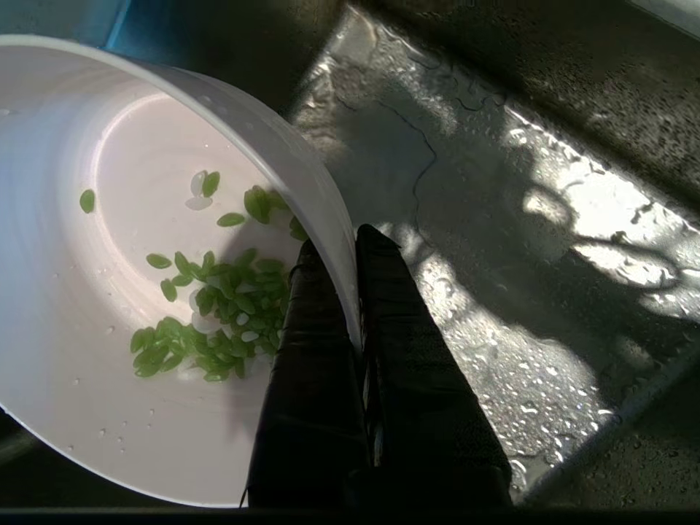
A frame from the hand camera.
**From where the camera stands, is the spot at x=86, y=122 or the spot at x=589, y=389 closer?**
The spot at x=86, y=122 is closer.

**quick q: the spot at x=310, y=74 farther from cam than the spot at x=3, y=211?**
Yes.

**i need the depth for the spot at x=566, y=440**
Maybe 15.4 in.

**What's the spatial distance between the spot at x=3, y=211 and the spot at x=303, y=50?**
11.9 in or so.

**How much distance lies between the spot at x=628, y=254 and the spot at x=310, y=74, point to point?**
They're about 11.4 in apart.

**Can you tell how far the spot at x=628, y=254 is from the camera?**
That's 14.1 in.

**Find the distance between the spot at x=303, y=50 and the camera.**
I'd estimate 15.2 in.

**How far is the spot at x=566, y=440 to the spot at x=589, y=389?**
My estimate is 1.9 in.

